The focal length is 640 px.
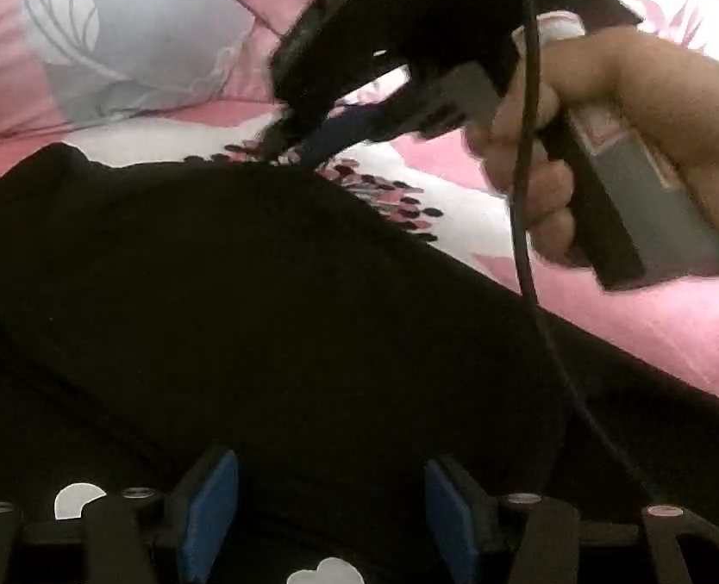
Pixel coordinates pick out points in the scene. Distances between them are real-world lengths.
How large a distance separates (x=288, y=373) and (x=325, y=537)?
5.8cm

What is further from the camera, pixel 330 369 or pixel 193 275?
pixel 193 275

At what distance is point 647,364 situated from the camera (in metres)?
0.210

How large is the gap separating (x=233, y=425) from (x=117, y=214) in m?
0.124

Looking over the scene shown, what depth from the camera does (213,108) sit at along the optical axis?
0.381 metres

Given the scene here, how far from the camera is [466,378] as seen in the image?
196 millimetres

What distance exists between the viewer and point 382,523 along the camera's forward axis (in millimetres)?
142

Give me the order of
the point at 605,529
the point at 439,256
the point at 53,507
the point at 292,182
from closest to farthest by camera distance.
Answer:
the point at 605,529
the point at 53,507
the point at 439,256
the point at 292,182

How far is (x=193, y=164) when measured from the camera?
0.984 feet

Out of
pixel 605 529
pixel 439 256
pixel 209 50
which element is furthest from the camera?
pixel 209 50

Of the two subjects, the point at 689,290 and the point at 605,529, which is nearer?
the point at 605,529

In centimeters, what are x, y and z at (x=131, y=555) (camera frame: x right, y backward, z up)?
(-3.2, -8.3, -3.7)

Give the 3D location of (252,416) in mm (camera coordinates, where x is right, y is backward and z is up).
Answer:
(-28, -165, -32)

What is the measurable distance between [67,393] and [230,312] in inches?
2.39

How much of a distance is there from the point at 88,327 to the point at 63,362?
18mm

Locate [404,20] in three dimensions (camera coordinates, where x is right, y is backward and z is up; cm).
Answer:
(1.5, -19.8, 8.9)

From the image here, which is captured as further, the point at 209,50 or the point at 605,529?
the point at 209,50

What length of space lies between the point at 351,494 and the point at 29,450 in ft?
0.262

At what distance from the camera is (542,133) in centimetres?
19.3

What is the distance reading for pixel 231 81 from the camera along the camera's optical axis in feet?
1.254

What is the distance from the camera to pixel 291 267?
0.762 feet

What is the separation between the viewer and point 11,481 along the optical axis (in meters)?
0.132

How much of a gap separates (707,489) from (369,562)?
0.105 m
